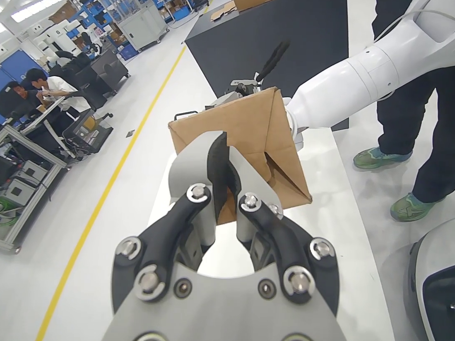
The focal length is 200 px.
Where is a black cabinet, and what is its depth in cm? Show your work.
Position in the image: (291, 20)
Edges: (204, 75), (347, 8)
Size in the image = √((347 − 204)² + (75 − 8)²) = 158 px
Physical size ≈ 72.2 cm
Distance = focal length × physical size / size in the image = 200 × 72.2 / 158 = 91.4 cm
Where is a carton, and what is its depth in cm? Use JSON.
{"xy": [254, 123], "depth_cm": 13.3}
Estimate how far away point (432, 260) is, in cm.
55.3
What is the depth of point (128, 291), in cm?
5.8
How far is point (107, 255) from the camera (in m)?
1.48
